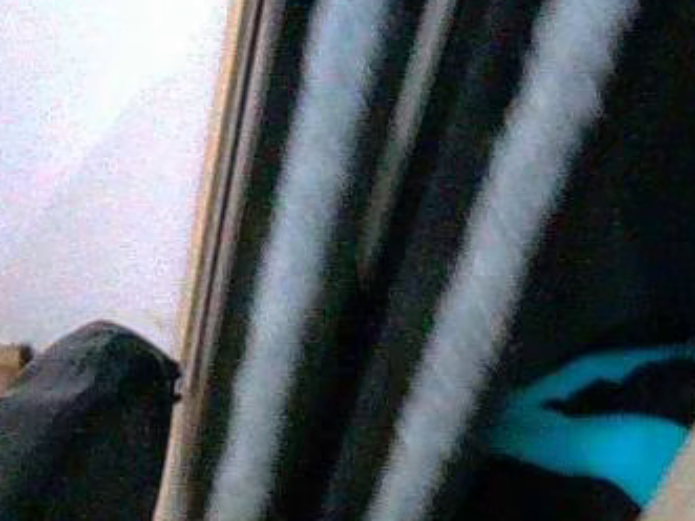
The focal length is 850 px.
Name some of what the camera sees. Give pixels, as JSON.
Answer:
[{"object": "turquoise cloth", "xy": [588, 448]}]

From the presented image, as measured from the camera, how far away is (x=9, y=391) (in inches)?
3.17

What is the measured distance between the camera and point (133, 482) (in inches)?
3.44

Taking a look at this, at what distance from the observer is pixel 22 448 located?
0.07 m

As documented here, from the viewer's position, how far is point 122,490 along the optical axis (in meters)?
0.08
